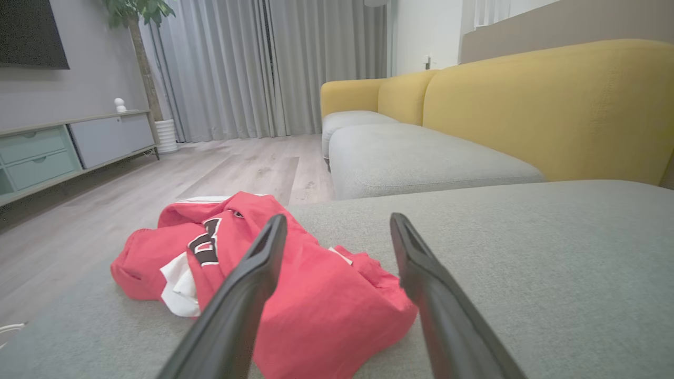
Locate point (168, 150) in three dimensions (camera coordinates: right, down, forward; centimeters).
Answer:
(-191.7, -58.0, 288.5)

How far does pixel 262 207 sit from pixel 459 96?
125.9 centimetres

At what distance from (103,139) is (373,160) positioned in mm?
2224

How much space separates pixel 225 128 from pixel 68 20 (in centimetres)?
181.4

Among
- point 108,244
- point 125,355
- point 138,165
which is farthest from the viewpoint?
point 138,165

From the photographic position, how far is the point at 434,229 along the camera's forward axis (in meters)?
0.34

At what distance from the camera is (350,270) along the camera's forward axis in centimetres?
18.3

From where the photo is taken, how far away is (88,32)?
2.17 metres

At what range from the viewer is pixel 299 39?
3271mm

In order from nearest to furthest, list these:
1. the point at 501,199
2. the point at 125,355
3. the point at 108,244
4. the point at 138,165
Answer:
the point at 125,355 < the point at 501,199 < the point at 108,244 < the point at 138,165

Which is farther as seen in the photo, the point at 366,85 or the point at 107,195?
the point at 366,85

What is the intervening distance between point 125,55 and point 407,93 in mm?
3013

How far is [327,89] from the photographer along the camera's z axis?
2.73 metres

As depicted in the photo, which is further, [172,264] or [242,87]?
[242,87]

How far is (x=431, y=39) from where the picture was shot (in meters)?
2.11

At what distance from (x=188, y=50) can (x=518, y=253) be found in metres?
4.10

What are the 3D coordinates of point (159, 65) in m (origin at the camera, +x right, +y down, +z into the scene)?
(-2.288, -1.753, 3.210)

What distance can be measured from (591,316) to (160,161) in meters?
3.11

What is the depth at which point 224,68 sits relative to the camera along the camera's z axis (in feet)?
10.87

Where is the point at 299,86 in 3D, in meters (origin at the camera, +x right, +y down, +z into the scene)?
(-0.515, -1.566, 3.482)

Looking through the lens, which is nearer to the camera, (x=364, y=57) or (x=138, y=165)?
(x=138, y=165)

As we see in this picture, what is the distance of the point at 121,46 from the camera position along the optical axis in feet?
8.51

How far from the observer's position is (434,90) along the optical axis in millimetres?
1487
